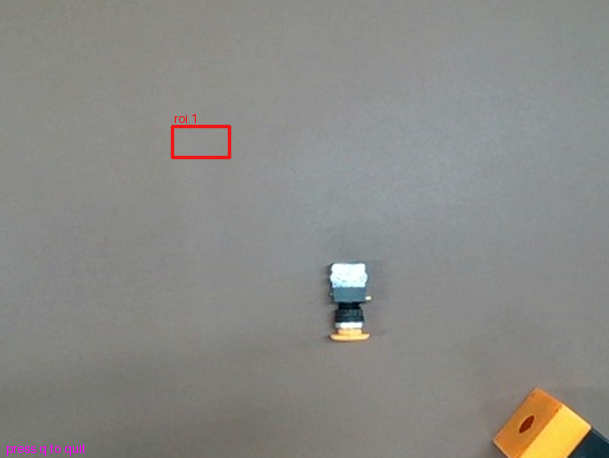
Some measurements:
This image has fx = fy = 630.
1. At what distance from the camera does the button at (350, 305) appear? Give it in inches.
24.7
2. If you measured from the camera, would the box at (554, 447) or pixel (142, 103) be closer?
box at (554, 447)
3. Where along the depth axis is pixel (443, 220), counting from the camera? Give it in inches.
25.6
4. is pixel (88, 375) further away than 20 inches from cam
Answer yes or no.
yes
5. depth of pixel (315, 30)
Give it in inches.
25.9
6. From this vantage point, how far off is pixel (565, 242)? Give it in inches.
25.5
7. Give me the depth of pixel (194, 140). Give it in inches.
25.8
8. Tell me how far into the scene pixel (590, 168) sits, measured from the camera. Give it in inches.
25.6
